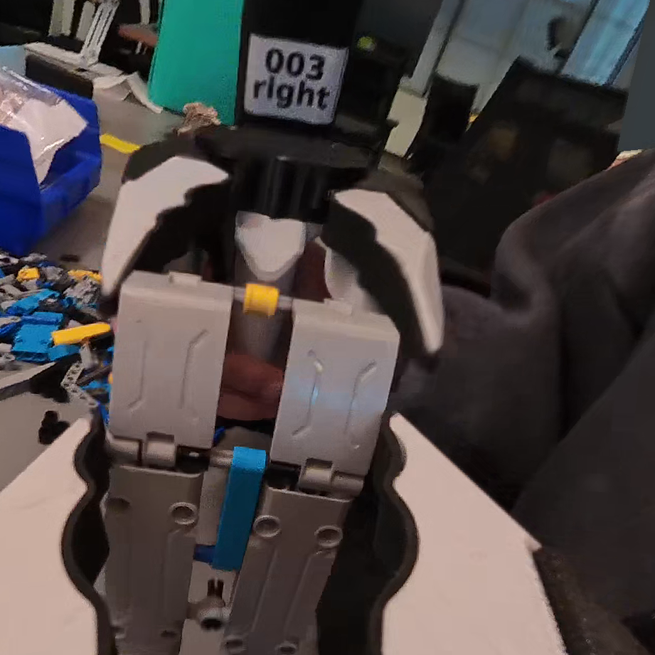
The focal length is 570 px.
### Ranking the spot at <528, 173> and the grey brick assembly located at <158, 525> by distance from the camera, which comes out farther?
The spot at <528, 173>

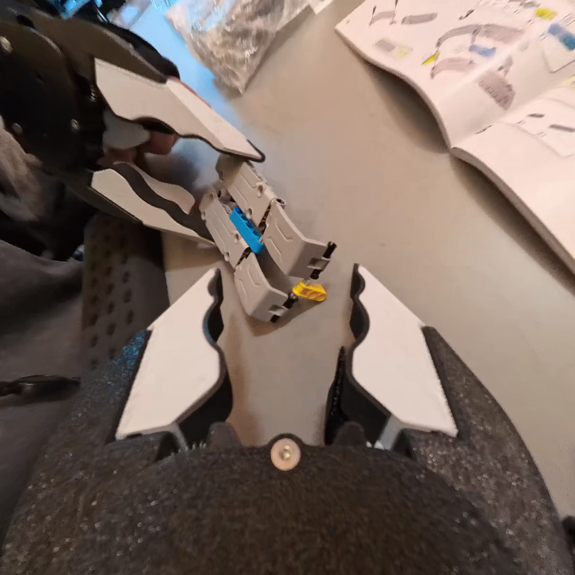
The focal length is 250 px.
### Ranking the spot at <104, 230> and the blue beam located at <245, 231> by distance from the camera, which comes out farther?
The spot at <104, 230>

